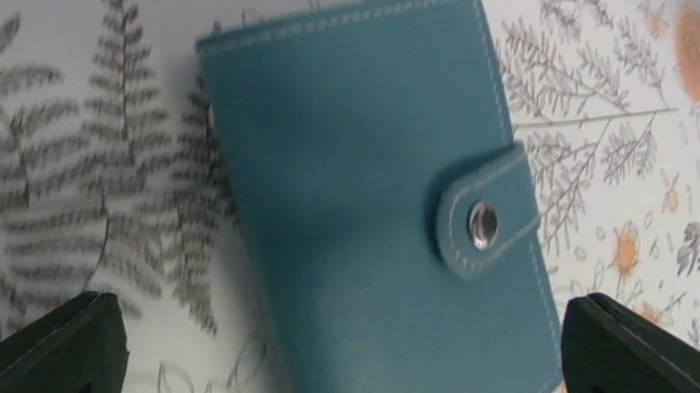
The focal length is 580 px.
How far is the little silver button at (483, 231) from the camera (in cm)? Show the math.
Physical size: about 1.0 cm
Endpoints: (483, 201), (483, 249)
Apparent size = 249 - 201 = 48 px
Distance from the camera = focal length * physical size / apparent size = 580 * 1.0 / 48 = 12.1 cm
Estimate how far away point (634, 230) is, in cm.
22.2
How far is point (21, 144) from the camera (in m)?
0.094
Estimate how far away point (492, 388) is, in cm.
12.8
